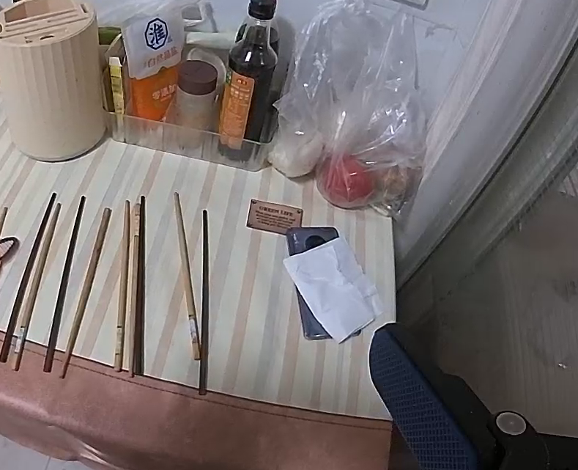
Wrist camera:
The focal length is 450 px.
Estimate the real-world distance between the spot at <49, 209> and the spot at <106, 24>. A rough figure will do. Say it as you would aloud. Thirty-two centimetres
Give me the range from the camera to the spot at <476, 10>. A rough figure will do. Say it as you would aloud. Fifty-eight centimetres
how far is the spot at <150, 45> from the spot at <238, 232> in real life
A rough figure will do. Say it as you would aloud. Twenty-eight centimetres
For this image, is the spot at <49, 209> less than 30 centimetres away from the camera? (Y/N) N
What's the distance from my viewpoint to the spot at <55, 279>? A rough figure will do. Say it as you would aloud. Forty-nine centimetres
